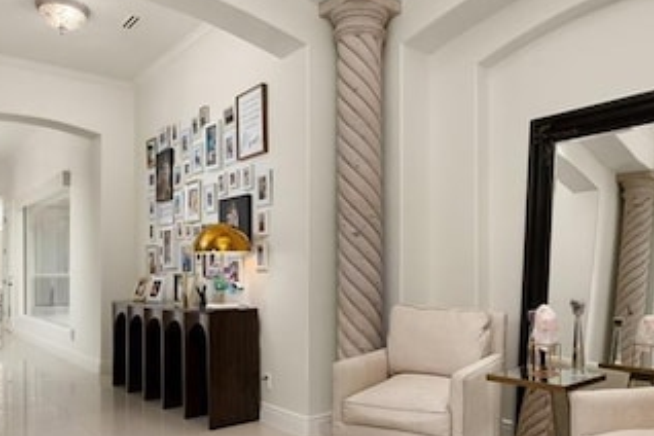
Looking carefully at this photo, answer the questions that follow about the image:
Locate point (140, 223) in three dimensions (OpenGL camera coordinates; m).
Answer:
(-2.08, -0.10, -6.52)

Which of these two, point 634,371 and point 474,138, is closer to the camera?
point 634,371

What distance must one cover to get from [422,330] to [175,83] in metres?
3.87

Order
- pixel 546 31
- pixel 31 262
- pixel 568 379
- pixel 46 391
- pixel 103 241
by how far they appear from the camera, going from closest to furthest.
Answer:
pixel 568 379, pixel 546 31, pixel 46 391, pixel 103 241, pixel 31 262

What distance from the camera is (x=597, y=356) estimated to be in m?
2.98

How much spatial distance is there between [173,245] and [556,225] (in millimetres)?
3845

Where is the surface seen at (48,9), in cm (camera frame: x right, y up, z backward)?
(-213, 158, -470)

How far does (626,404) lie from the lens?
6.75 ft

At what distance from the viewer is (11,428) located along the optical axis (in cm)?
402

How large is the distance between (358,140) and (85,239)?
4.69 m

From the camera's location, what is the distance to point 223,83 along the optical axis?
5113 mm

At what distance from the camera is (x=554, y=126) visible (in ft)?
10.9

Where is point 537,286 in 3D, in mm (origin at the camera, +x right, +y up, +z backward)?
(1275, -423, -3248)

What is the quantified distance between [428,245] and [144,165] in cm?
383

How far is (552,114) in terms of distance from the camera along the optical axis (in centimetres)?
338

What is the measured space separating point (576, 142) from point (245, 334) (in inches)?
104

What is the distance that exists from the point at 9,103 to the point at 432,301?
15.6 ft

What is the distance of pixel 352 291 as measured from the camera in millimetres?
3681

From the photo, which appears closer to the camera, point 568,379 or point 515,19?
point 568,379

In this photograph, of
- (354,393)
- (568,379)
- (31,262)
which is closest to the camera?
(568,379)

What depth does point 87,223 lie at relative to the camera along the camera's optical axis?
23.2 feet

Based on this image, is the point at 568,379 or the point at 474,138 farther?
the point at 474,138

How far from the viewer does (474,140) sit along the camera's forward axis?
3770 millimetres
